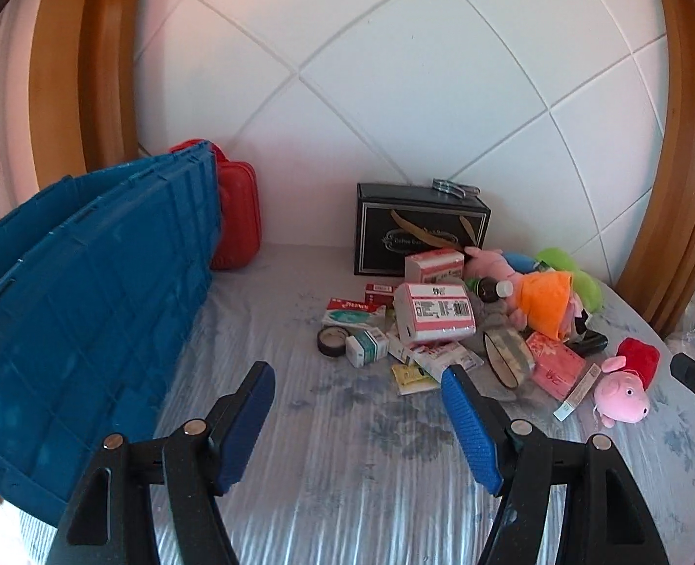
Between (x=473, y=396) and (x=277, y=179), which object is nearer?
(x=473, y=396)

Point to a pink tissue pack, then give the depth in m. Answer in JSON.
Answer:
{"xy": [555, 365], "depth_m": 0.375}

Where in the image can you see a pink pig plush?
(623, 392)

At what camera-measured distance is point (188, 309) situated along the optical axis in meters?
0.392

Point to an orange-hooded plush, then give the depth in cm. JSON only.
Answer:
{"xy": [547, 303], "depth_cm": 41.7}

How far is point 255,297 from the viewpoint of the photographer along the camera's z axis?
0.579m

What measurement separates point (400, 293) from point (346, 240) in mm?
337

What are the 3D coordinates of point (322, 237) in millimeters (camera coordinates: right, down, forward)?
(-63, -113, 751)

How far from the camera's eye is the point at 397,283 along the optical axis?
635 mm

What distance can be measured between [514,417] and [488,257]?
31.2 cm

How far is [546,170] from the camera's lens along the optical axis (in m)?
0.597

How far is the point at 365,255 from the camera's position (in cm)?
62.7

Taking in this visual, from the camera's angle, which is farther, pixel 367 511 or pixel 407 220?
pixel 407 220

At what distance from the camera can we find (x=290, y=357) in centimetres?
45.8

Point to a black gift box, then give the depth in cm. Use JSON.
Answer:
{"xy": [420, 224], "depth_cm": 58.0}

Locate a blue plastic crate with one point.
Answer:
(78, 310)

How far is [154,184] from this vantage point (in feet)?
0.950

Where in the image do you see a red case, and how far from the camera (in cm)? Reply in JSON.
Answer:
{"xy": [236, 214], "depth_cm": 57.3}

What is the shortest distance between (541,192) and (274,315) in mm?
701

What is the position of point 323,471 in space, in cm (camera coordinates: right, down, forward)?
(-3.0, 22.5, 30.7)

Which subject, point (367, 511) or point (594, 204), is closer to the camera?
point (367, 511)

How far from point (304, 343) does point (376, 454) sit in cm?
22.0

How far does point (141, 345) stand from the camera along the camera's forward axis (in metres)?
0.259
